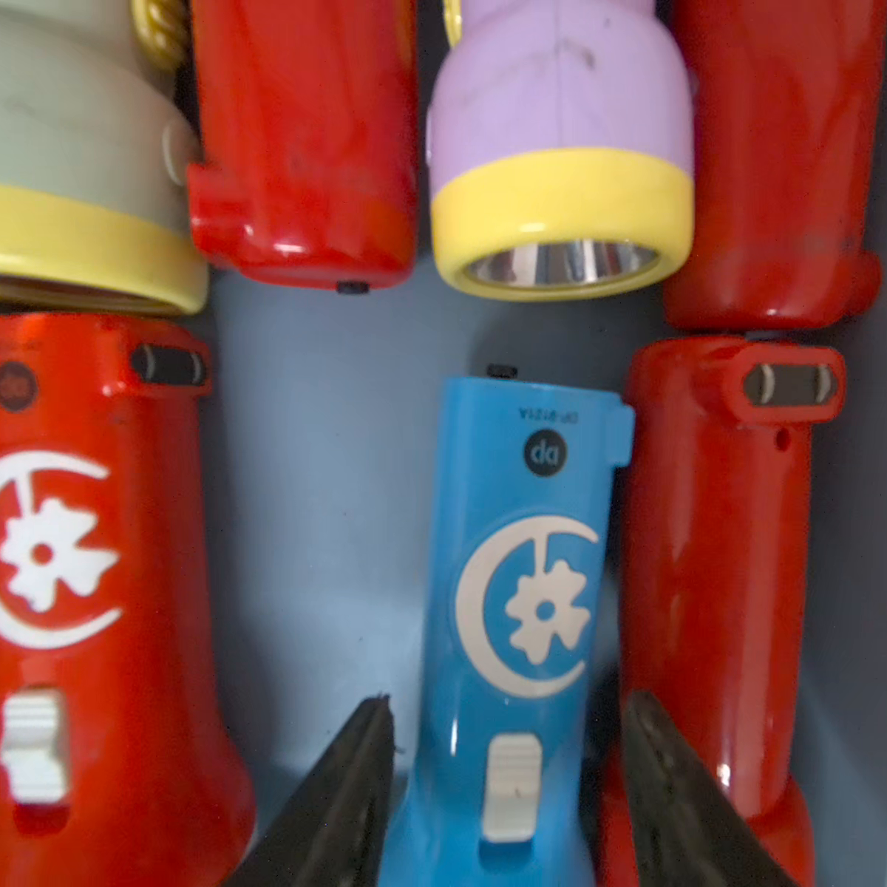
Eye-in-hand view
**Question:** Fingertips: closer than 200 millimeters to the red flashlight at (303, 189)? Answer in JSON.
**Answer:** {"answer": true}

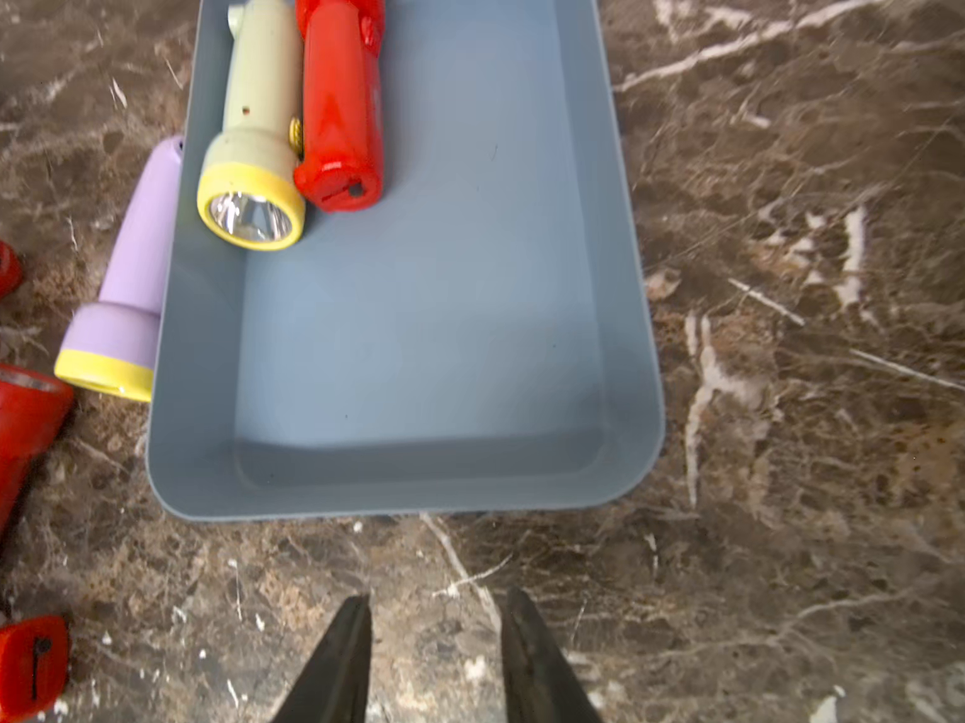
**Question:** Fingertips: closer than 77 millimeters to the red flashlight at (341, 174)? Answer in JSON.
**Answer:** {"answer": false}

